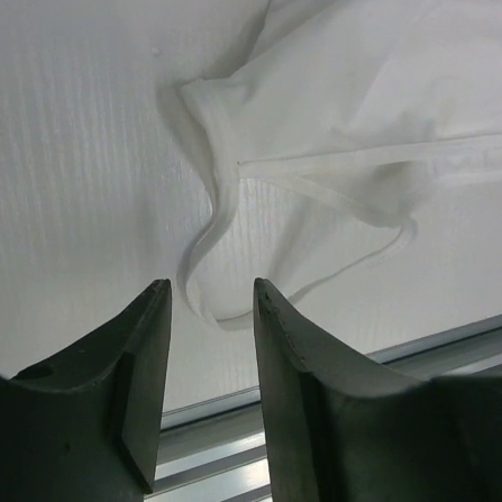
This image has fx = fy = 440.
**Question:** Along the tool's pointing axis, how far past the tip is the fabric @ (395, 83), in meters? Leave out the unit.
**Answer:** 0.108

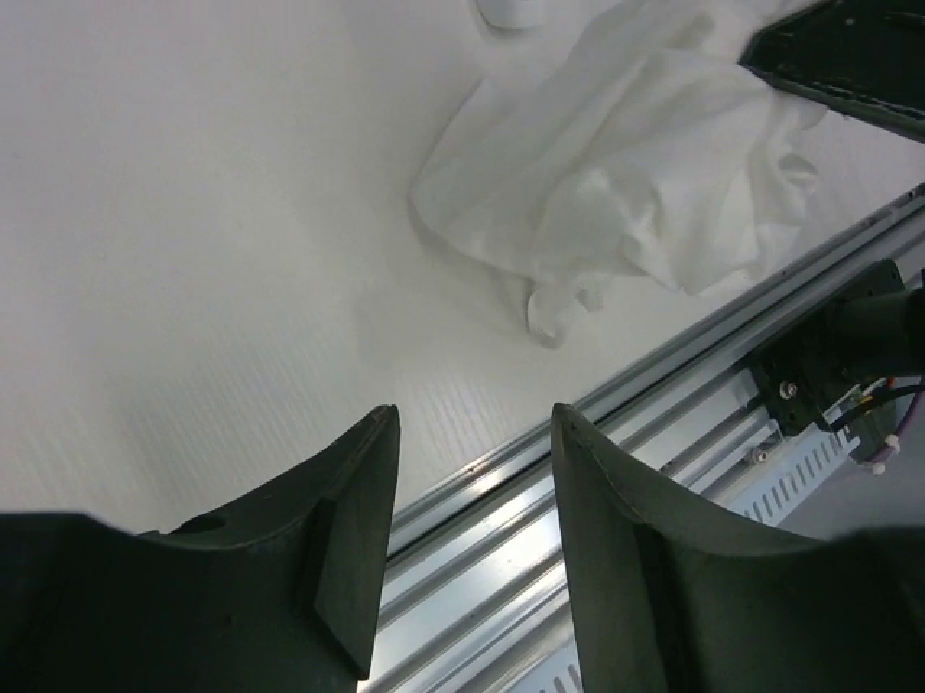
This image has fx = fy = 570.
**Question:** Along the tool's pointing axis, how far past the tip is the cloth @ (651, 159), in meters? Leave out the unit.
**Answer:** 0.078

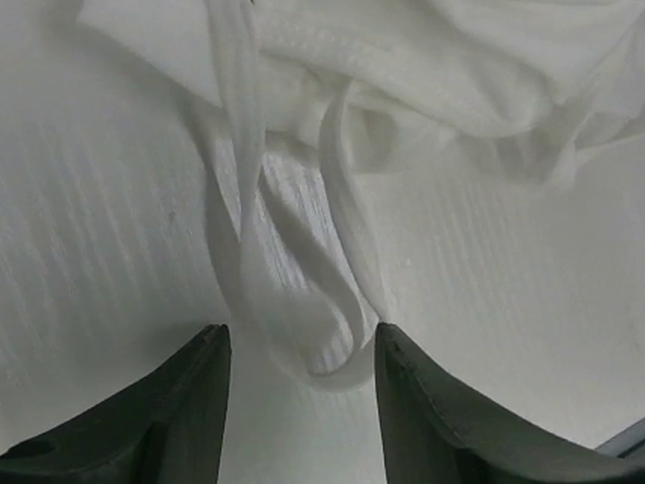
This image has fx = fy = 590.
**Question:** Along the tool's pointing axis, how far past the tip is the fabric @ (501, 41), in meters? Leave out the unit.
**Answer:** 0.050

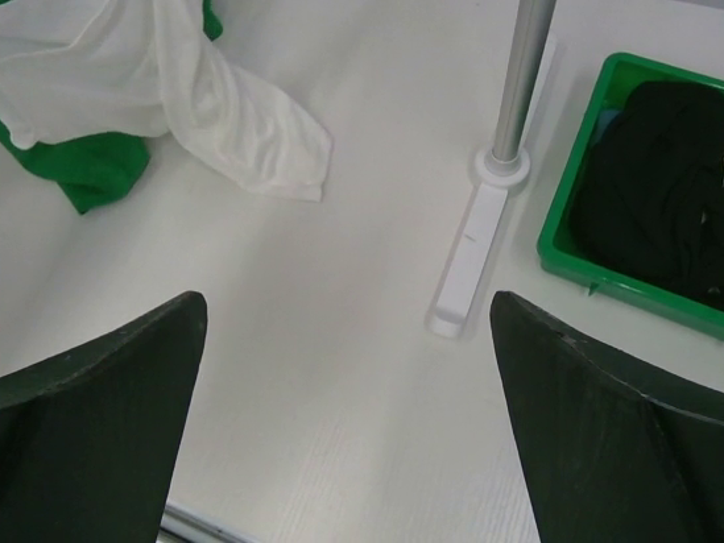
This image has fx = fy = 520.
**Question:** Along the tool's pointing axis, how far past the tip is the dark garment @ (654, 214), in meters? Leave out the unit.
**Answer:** 0.201

